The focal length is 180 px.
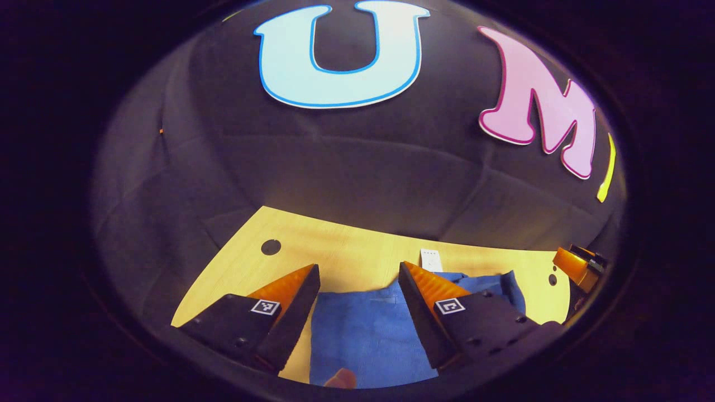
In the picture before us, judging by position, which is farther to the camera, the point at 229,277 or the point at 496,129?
the point at 229,277

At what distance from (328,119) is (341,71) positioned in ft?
0.363

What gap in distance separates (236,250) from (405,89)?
59.9 cm

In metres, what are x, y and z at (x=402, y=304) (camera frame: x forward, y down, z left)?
(0.297, 0.227, -0.088)

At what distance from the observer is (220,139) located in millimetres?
392

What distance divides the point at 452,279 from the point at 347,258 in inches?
10.23

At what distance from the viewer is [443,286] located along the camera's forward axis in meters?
0.099

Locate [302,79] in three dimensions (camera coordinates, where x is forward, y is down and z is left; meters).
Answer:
(0.243, -0.263, 0.104)

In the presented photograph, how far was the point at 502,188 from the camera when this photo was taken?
291 mm

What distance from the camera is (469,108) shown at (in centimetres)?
21.4

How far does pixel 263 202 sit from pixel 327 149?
1.197ft

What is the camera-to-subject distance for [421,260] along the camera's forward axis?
0.406 m

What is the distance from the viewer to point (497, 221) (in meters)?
0.354

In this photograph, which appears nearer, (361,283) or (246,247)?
(361,283)

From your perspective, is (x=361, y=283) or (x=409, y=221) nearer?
(x=361, y=283)

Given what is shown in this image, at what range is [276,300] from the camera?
0.084 metres

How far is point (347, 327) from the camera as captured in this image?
0.254 meters

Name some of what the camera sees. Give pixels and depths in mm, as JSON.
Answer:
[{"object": "table", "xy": [357, 254], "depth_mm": 428}]
